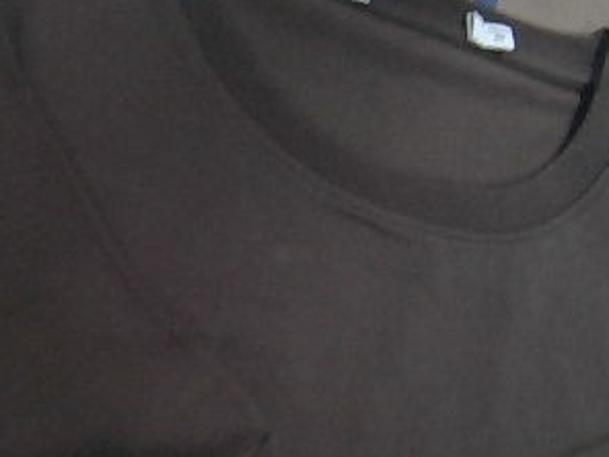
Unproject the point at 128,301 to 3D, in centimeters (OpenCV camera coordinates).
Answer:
(-5.0, 2.1, 26.9)

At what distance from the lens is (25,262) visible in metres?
0.258

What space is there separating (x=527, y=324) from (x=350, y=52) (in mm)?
111

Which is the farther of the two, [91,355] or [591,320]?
[591,320]

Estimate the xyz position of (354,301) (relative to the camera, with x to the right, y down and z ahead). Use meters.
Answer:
(0.016, 0.023, 0.305)

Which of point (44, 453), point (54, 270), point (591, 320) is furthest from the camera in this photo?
point (591, 320)

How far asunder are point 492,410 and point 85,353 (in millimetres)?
135

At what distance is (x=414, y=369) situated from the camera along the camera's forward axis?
307 millimetres

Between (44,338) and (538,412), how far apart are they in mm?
165

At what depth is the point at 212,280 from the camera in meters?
0.284

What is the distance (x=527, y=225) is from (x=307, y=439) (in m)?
0.121

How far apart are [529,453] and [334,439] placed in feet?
0.233

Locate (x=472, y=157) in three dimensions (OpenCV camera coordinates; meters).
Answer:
(0.058, -0.025, 0.350)

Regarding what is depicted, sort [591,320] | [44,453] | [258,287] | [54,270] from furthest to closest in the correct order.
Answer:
[591,320], [258,287], [54,270], [44,453]

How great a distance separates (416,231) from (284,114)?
2.31 inches

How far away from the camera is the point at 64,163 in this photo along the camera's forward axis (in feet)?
0.900

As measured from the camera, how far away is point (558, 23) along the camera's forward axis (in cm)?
39.5

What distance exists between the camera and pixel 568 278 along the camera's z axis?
1.149 feet

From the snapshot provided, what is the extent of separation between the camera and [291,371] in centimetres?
28.5

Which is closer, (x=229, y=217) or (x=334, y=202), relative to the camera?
(x=229, y=217)

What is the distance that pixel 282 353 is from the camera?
0.286 meters

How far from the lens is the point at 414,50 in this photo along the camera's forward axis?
35.5 centimetres

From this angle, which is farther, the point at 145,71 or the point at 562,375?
the point at 562,375
